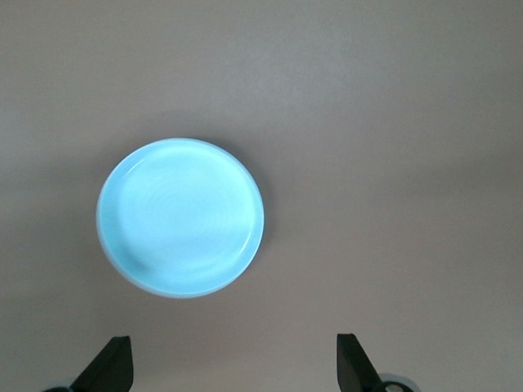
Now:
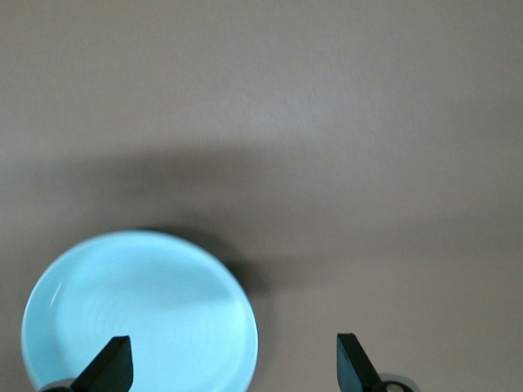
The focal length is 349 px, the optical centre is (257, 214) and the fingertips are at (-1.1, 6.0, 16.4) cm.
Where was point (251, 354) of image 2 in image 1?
[253, 247]
